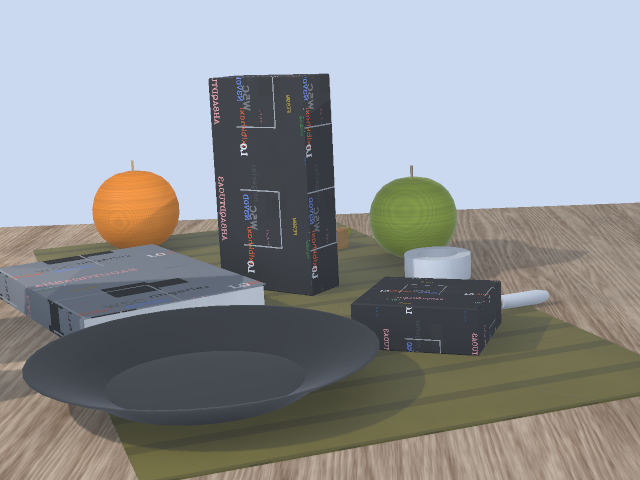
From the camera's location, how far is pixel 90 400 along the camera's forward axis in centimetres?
57.4

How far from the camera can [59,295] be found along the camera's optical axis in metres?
0.758

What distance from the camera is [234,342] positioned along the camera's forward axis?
26.66 inches

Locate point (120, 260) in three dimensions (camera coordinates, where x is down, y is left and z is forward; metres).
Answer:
(0.017, 0.162, 0.868)

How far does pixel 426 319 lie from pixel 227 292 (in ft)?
0.524

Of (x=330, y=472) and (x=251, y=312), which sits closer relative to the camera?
(x=330, y=472)

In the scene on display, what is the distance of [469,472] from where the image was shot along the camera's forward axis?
484 mm

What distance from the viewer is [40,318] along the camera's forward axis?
76.8 cm

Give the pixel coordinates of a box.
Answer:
(431, 314)

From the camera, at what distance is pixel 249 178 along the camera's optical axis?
82.8 cm

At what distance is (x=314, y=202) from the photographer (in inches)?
31.74

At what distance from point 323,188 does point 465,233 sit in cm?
26.1

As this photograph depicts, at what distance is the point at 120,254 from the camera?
0.893 metres

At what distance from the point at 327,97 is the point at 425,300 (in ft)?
0.698

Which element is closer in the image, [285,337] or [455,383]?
[455,383]

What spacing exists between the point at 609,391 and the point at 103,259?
0.453 metres

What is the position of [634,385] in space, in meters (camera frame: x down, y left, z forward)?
(0.080, -0.172, 0.584)

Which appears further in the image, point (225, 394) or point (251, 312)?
point (251, 312)
